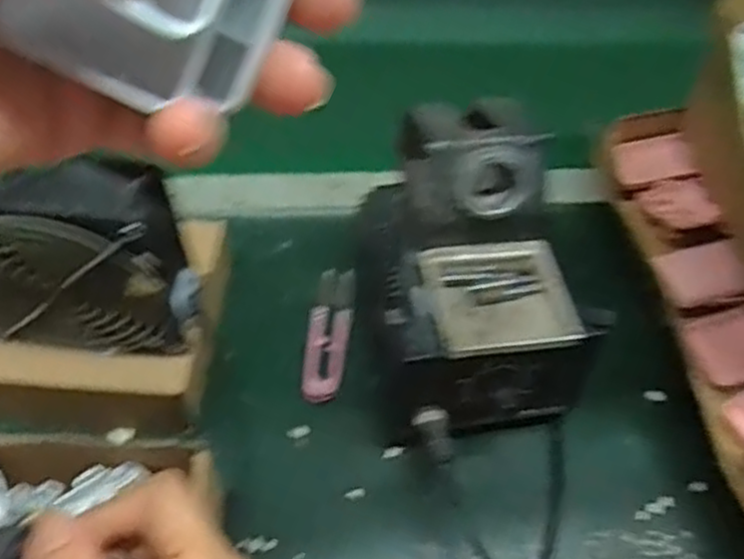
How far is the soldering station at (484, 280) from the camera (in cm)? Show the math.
Edges: (442, 103), (442, 464)
Real span ~ 21.5 cm
Apparent span = 464 - 103 = 361 px
Focal length ~ 730 px
Distance from the camera = focal length * real span / apparent span = 730 * 21.5 / 361 = 43.5 cm
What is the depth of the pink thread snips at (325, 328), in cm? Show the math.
Edges: (335, 269), (316, 404)
Real span ~ 9.1 cm
Apparent span = sqrt((335 - 316)**2 + (404 - 269)**2) = 136 px
Distance from the camera = focal length * real span / apparent span = 730 * 9.1 / 136 = 48.8 cm
